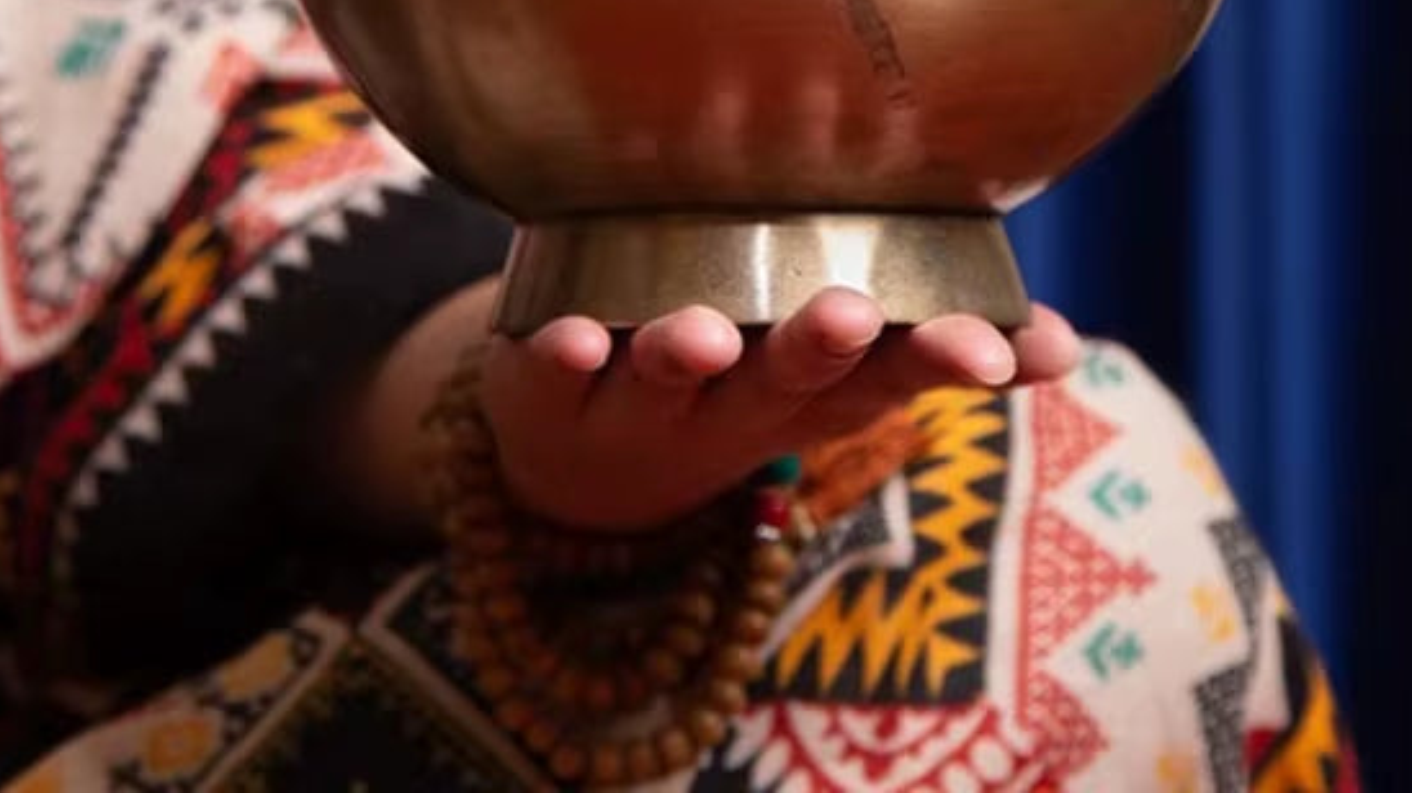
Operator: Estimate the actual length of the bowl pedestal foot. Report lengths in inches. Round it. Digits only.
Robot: 4
